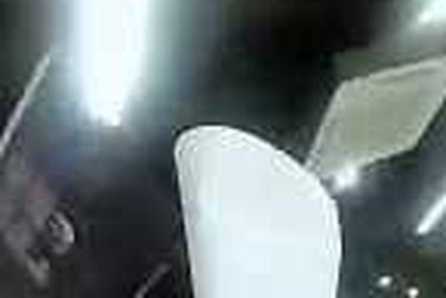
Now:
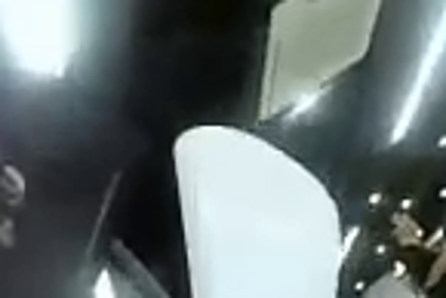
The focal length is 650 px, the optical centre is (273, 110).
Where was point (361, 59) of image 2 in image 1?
[410, 150]
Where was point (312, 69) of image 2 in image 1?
[361, 148]
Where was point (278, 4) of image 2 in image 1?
[345, 81]
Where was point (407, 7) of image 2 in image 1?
out of view
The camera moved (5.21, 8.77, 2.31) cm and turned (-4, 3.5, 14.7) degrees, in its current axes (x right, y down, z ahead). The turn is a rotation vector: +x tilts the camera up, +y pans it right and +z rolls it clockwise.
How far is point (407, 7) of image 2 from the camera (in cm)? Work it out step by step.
Match in image 1: out of view, so can't triangulate
Estimated depth: about 403.8 cm
